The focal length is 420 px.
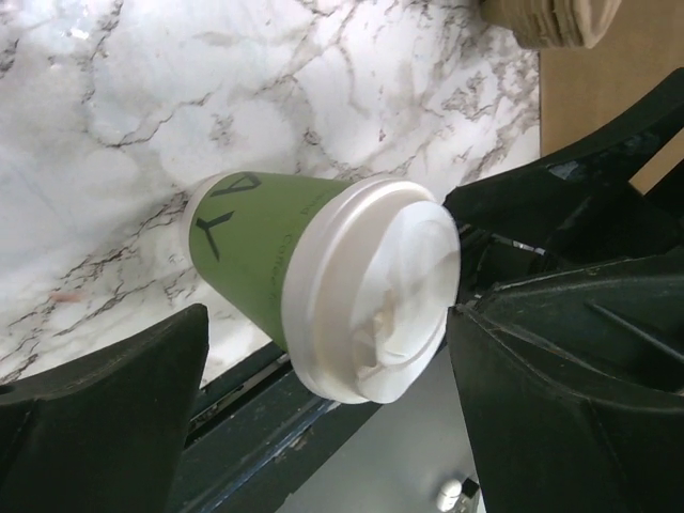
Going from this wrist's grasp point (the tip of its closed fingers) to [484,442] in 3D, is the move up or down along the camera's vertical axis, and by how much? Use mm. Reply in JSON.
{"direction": "down", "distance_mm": 29}

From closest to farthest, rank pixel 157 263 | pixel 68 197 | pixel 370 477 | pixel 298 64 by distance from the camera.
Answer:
pixel 68 197
pixel 157 263
pixel 298 64
pixel 370 477

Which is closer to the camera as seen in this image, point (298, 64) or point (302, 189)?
point (302, 189)

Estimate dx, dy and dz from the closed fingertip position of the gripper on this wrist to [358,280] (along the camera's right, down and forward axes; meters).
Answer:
(0.011, -0.013, -0.013)

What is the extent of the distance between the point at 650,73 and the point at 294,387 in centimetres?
45.1

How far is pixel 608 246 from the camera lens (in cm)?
20.4

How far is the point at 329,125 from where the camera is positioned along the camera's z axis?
0.870ft

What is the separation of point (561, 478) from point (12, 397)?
0.315ft

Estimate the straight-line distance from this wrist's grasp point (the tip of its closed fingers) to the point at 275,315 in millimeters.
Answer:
20

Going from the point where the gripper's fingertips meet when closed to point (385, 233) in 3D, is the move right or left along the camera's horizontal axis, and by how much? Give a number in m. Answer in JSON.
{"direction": "right", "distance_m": 0.020}

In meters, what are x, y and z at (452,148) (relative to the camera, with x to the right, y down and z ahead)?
(0.098, -0.104, 0.382)

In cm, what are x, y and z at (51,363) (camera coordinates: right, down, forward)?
(-13.2, 4.6, 18.7)

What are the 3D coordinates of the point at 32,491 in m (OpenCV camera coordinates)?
(-0.050, 0.037, 0.067)

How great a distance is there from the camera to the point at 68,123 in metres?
0.164

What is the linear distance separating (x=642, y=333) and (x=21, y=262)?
0.240m

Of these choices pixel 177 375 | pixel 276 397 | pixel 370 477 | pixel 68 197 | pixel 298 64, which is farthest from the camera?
pixel 370 477

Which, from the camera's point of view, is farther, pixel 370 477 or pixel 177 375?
pixel 370 477

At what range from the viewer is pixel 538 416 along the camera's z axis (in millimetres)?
80

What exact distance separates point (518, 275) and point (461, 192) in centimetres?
27.6

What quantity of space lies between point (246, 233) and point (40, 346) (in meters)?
0.106

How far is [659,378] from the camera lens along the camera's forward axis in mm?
159

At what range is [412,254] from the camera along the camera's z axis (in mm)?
153

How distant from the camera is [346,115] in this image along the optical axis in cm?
27.3

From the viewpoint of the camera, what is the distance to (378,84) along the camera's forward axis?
11.29 inches

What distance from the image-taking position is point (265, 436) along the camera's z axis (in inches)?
12.33

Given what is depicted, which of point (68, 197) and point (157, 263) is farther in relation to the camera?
point (157, 263)

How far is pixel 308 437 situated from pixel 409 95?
0.933 ft
